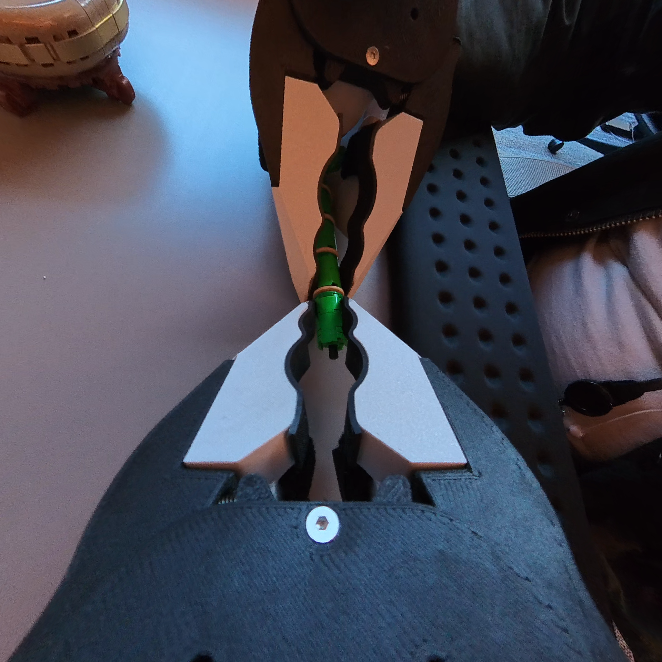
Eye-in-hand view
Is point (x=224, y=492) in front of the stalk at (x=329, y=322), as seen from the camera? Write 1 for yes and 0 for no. 1
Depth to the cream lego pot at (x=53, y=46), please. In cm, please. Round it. Approximately 14 cm.
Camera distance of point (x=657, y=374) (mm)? Approximately 212 mm.
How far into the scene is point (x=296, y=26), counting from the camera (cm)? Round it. Approximately 11 cm.
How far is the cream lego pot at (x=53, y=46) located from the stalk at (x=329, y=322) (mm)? Approximately 198 mm.
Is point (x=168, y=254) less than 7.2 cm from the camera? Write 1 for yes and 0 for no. 0
